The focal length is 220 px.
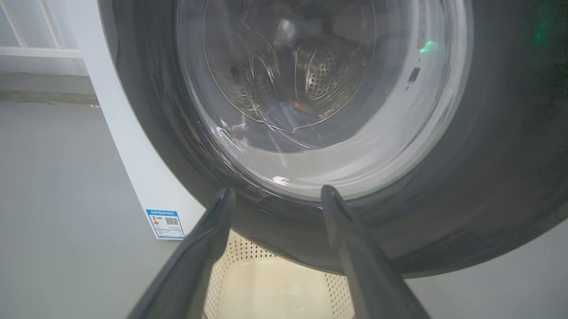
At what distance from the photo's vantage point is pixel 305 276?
51.2cm

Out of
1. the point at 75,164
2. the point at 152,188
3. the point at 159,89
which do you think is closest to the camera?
the point at 159,89

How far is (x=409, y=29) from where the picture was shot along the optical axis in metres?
0.304

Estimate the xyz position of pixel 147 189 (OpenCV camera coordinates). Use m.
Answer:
(-0.270, 0.069, 0.422)

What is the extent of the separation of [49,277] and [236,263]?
406 millimetres

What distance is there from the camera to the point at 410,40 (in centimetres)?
31.2

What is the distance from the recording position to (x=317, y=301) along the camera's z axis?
0.466 m

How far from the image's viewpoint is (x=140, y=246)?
524mm

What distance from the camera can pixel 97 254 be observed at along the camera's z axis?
493 mm

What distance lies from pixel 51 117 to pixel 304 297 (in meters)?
1.218

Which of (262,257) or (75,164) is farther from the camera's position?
(75,164)

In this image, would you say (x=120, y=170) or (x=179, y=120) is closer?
(x=179, y=120)

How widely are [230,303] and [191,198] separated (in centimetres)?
23.5

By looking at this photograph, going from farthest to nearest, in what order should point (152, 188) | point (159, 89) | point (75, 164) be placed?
point (75, 164) > point (152, 188) > point (159, 89)

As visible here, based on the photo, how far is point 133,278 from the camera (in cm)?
46.2

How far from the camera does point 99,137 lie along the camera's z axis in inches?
32.53

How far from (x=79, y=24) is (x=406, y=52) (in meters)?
0.454

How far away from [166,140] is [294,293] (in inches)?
16.46

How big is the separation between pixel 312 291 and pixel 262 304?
115mm

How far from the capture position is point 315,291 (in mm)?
485

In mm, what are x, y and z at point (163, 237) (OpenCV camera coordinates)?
(-290, 202, 517)

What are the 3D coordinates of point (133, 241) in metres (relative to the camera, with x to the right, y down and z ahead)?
(-0.378, 0.220, 0.534)

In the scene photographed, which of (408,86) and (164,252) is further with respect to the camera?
(164,252)
